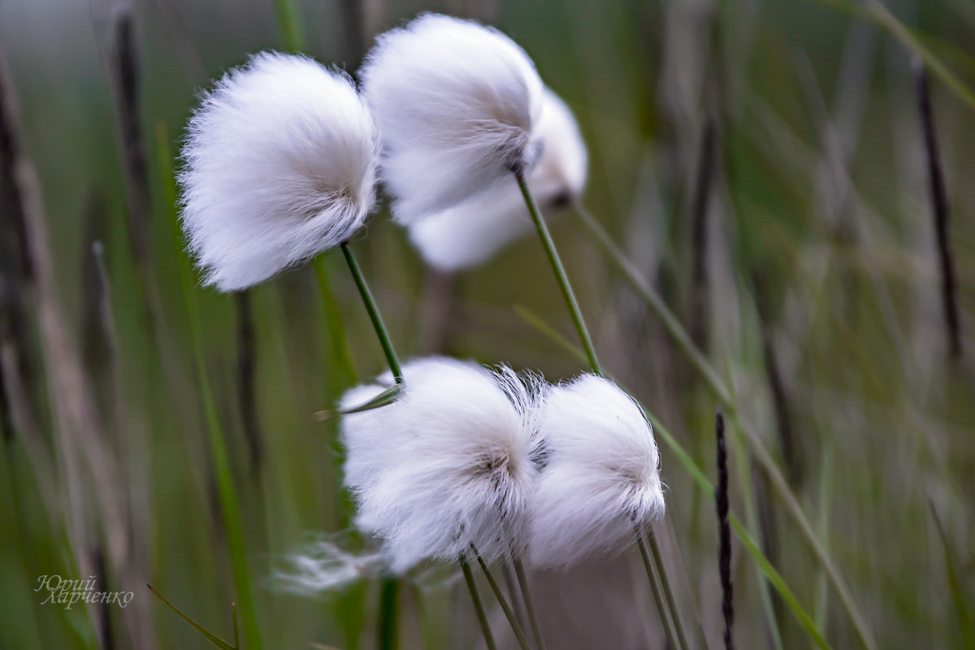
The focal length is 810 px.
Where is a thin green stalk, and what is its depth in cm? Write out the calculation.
Position in the image: (560, 273)
Edges: (518, 171), (600, 374)
Apparent span = sqrt((600 - 518)^2 + (374 - 171)^2) = 219 px
Real span: about 4.1 cm
Depth = focal length * real span / apparent span = 810 * 4.1 / 219 = 15.2 cm
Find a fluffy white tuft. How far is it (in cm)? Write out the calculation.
Position in the image: (275, 167)
Edges: (218, 287), (322, 67)
Apparent span = sqrt((322 - 218)^2 + (287 - 67)^2) = 243 px
Real span: about 4.3 cm
Depth = focal length * real span / apparent span = 810 * 4.3 / 243 = 14.3 cm
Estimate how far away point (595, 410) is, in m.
0.13
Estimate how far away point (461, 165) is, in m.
0.16
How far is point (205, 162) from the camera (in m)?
0.14
